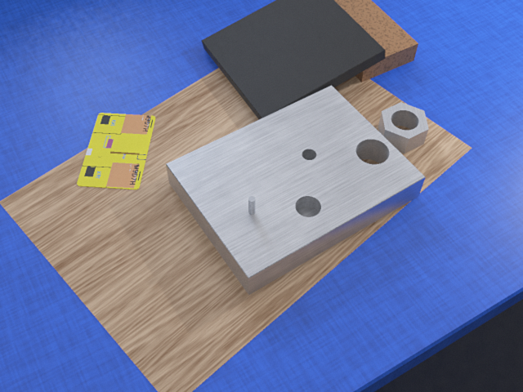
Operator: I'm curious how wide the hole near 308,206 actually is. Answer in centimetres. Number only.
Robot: 2
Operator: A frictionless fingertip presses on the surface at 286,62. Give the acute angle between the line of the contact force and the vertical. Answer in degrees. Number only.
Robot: 11
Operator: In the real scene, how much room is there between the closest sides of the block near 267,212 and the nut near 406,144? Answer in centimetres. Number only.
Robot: 1
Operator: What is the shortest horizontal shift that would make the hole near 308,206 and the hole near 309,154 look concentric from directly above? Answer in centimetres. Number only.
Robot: 5
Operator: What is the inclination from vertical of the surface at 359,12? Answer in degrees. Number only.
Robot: 90
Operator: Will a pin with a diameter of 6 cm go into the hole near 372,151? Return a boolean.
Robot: False
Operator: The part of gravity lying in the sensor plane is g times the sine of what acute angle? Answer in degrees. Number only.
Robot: 36
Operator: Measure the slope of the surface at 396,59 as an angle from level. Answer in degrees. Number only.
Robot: 90
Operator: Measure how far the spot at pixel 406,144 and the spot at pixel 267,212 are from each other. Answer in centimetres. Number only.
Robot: 15
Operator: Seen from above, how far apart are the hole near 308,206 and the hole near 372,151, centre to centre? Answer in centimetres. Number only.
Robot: 8
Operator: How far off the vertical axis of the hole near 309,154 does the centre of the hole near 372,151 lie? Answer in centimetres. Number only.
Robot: 5
